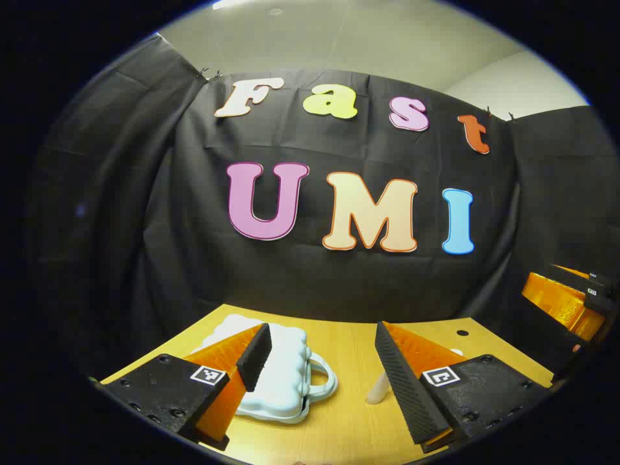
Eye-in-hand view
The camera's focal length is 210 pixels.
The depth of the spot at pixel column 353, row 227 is 68.6 cm.
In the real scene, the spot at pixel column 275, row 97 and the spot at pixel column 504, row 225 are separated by 121.7 cm, point to point.
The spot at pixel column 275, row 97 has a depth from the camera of 73.3 cm.
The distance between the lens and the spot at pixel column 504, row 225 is 61.0 cm.
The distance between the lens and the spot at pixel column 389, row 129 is 68.5 cm.
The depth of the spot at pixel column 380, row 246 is 68.0 cm.
